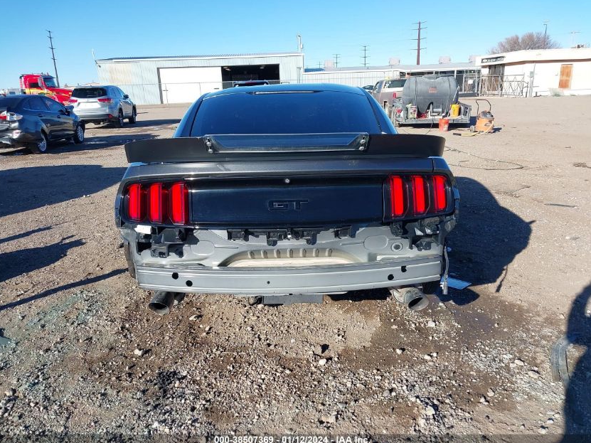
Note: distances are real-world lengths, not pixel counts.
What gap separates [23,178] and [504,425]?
9.69 meters

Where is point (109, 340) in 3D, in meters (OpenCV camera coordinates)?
(-1.34, 0.86, 3.20)

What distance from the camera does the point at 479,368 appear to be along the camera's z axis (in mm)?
2813

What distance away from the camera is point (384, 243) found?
2.73m

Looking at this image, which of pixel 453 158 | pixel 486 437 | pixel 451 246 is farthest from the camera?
pixel 453 158

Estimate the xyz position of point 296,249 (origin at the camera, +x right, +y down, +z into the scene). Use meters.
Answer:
(0.01, 0.17, 2.70)

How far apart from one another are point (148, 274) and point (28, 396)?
99 centimetres

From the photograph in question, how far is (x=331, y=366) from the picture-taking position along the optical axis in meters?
2.88

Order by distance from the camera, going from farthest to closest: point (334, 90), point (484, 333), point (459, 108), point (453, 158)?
point (459, 108) → point (453, 158) → point (334, 90) → point (484, 333)

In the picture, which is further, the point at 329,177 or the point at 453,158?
the point at 453,158

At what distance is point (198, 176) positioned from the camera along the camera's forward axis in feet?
8.27

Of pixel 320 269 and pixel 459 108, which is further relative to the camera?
pixel 459 108

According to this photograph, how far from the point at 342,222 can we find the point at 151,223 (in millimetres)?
1138

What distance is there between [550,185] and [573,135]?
794 cm

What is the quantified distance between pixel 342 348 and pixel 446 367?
2.26 ft

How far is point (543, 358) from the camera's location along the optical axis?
2.88 m

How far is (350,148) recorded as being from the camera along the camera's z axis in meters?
2.58

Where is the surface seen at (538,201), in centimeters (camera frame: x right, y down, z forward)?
(350, -29, 636)

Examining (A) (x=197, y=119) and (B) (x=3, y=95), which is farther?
(B) (x=3, y=95)

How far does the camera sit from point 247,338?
10.6ft

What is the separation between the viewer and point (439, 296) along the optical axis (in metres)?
3.72

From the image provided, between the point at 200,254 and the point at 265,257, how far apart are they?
40 cm

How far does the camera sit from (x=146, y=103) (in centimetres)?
4716
